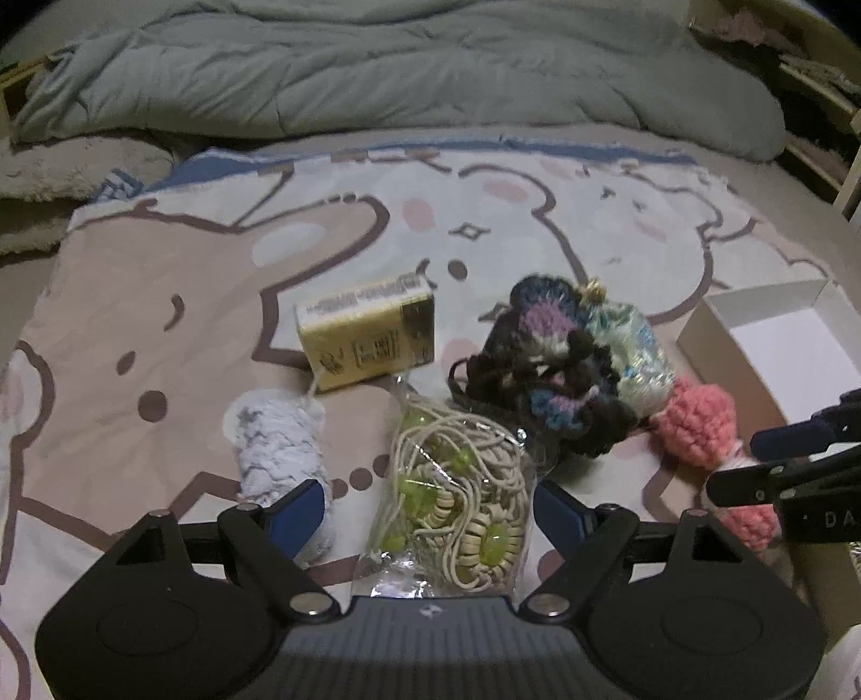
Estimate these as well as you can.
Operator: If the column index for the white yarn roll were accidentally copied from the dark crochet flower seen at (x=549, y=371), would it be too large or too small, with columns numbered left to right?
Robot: Too large
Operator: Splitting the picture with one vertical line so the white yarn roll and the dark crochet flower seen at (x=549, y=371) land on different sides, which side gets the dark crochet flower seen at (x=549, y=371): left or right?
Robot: Right
